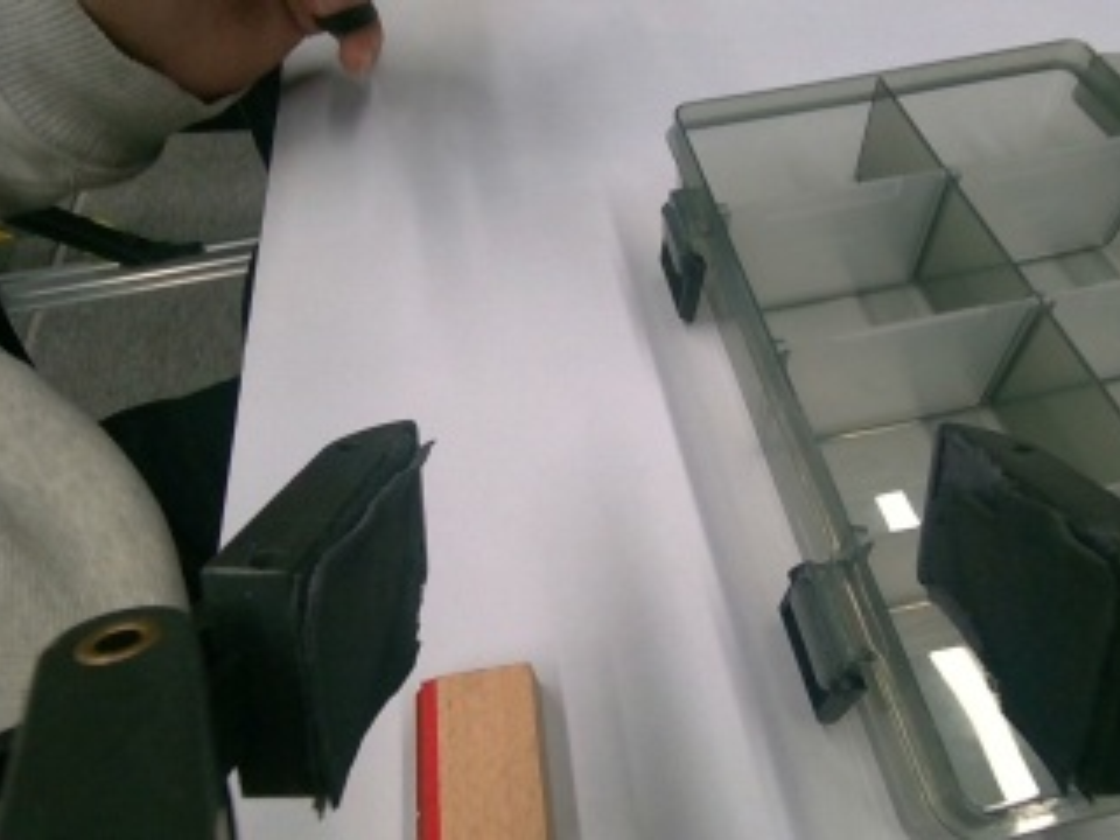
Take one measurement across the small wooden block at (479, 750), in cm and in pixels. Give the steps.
Physical size ≈ 2.5 cm
Endpoints: (418, 750), (544, 750)
Apparent size = 544 - 418 = 126 px
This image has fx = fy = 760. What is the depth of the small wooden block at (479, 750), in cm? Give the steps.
Distance from the camera = focal length · physical size / apparent size = 760 · 2.5 / 126 = 15.1 cm
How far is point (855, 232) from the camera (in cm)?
21.0
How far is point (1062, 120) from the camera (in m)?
0.24
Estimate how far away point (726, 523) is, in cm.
19.2
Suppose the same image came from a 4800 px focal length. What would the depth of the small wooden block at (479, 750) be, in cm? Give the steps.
Distance from the camera = focal length · physical size / apparent size = 4800 · 2.5 / 126 = 95.2 cm
